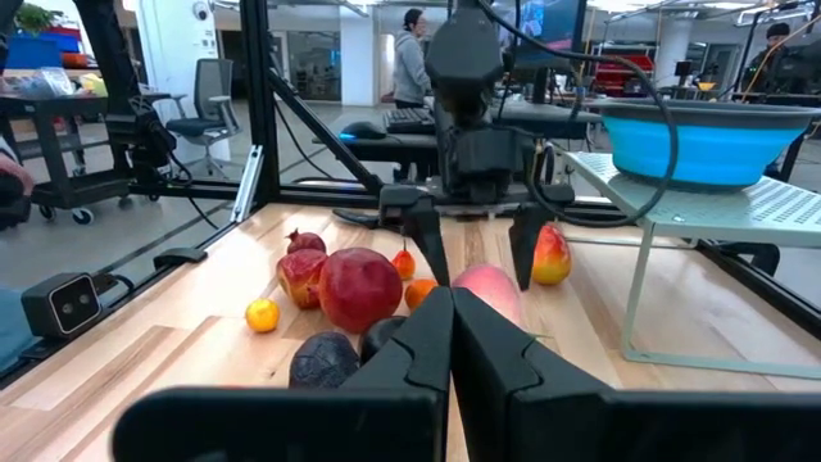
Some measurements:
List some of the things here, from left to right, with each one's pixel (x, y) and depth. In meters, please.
black camera: [63, 306]; 0.367 m
office chair: [216, 119]; 3.560 m
small orange fruit: [262, 315]; 0.393 m
dark avocado: [325, 359]; 0.288 m
blue collapsible basin: [730, 145]; 0.372 m

